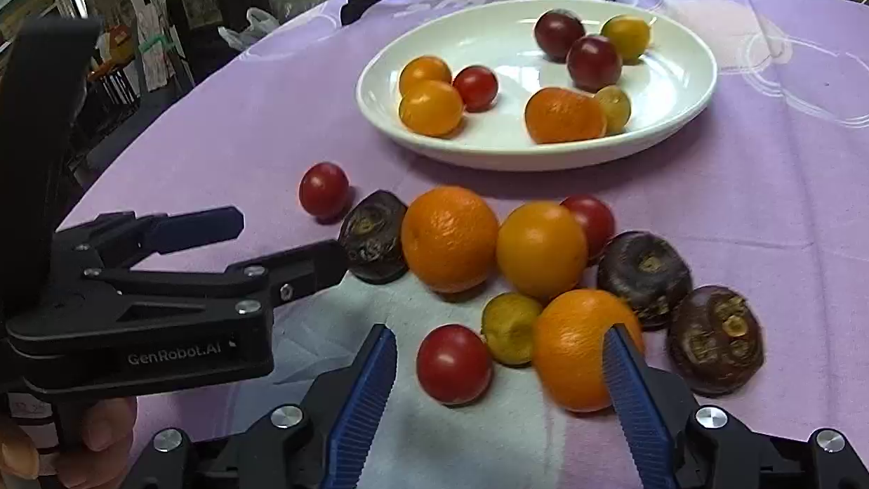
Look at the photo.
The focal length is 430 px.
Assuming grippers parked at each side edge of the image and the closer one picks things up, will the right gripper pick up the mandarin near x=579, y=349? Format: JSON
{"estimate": "yes"}
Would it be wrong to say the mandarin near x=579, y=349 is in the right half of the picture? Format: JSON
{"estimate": "no"}
